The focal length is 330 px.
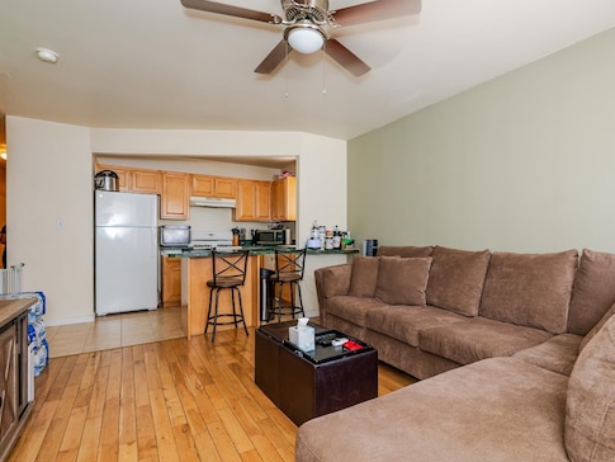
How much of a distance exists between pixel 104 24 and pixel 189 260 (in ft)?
7.00

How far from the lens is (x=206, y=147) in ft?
14.7

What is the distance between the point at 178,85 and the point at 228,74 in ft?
1.84

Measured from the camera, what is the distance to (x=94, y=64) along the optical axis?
2839mm

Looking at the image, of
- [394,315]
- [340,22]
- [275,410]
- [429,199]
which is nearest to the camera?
[340,22]

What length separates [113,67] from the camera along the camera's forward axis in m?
2.89

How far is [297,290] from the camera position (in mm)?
4711

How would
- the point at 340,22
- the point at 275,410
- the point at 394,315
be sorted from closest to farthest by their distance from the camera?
the point at 340,22 → the point at 275,410 → the point at 394,315

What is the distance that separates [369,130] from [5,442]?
163 inches

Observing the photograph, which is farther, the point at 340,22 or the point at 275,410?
the point at 275,410

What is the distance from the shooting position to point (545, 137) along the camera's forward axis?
241 cm

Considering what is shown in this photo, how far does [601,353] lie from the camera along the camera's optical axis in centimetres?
74

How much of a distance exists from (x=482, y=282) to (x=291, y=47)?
2.19m

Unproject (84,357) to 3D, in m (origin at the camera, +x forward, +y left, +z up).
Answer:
(3.19, 1.99, -1.15)

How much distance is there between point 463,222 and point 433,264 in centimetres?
54

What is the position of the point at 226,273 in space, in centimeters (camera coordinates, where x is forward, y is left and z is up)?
(392, 91, -50)

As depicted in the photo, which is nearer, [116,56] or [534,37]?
[534,37]

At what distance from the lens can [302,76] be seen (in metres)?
2.91

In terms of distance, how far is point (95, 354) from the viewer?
3.25 meters

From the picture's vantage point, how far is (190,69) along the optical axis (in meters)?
2.87

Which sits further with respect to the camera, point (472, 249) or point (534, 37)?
point (472, 249)

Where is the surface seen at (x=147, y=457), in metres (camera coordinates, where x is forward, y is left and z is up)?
(1.74, 0.80, -1.15)

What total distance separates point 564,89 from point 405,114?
1626mm
